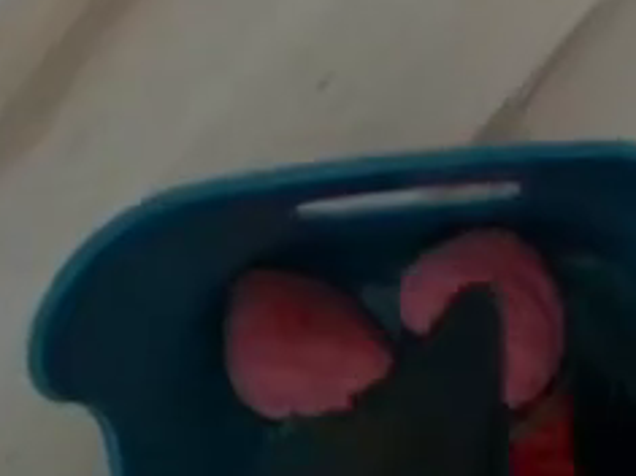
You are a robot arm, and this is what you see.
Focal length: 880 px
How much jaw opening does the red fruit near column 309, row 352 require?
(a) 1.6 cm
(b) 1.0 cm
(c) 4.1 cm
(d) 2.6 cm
d
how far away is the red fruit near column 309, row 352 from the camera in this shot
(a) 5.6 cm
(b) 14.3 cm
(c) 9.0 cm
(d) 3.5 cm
b
